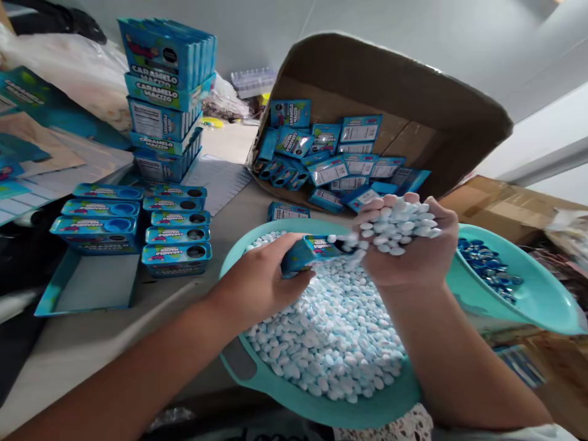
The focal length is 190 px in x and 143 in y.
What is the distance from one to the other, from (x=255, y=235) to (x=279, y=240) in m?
0.09

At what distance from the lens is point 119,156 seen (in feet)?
0.97

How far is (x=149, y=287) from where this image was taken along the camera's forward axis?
0.853 ft

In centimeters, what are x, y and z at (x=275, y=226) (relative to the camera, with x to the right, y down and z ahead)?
(-3.2, 1.4, 31.5)

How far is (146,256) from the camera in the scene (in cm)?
20.8

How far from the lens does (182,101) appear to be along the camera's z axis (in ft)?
0.88

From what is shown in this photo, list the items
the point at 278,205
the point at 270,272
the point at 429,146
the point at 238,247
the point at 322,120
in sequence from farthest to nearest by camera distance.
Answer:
the point at 429,146
the point at 322,120
the point at 278,205
the point at 238,247
the point at 270,272

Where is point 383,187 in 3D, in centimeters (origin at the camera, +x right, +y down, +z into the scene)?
(23.7, -11.9, 58.4)

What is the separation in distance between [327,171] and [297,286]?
0.42 meters

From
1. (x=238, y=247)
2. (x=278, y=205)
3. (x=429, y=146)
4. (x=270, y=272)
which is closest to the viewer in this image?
(x=270, y=272)

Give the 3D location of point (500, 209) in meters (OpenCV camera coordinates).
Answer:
(1.086, -0.073, 1.253)

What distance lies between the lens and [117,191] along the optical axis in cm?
24.7

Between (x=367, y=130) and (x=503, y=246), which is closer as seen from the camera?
(x=367, y=130)

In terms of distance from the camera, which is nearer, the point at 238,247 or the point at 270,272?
the point at 270,272

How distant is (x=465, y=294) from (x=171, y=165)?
71.1 centimetres

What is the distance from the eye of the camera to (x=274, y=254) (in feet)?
0.63

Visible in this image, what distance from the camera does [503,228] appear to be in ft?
4.13

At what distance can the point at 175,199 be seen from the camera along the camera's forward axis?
28.3 centimetres

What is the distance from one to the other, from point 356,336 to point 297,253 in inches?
7.37

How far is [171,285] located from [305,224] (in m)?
0.25

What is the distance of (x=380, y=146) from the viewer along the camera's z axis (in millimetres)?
624

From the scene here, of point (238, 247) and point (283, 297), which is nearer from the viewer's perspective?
point (283, 297)

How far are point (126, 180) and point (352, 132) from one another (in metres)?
0.56
